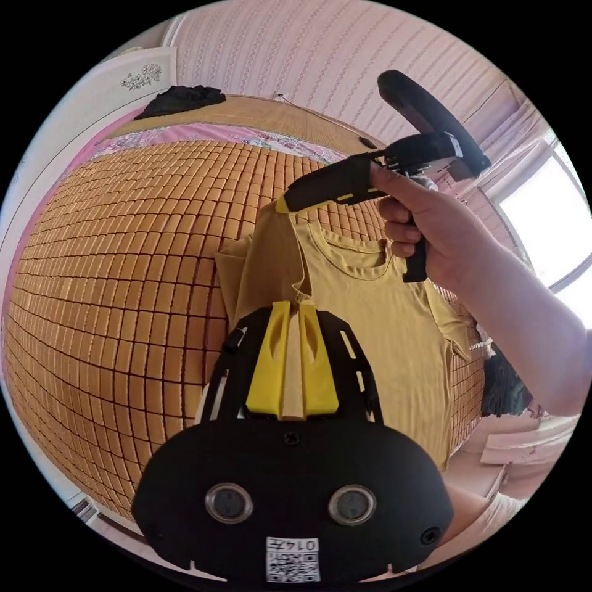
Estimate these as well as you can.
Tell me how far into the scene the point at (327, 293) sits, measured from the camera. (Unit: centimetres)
It's 28.4 cm away.
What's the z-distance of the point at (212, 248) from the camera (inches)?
About 9.5 in from the camera.
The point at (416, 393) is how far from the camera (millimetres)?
Looks like 275 mm.
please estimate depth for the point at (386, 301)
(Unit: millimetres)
327 mm, roughly.
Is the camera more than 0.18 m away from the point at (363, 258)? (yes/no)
yes
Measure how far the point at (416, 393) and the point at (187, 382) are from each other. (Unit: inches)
The distance is about 15.6 in.
